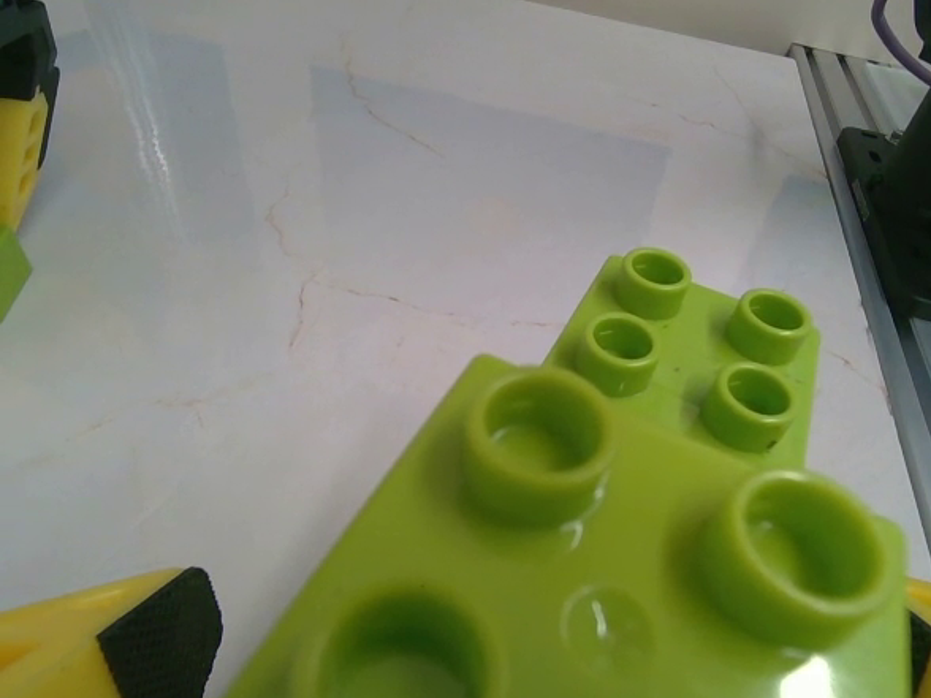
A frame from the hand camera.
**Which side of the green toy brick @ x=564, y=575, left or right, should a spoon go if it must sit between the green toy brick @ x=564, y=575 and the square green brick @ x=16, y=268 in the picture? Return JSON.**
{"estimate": "left"}

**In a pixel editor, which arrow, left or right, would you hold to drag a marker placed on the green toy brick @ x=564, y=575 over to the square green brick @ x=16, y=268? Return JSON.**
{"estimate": "left"}

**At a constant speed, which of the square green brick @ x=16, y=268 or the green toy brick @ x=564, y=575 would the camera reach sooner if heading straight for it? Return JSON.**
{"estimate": "the green toy brick"}

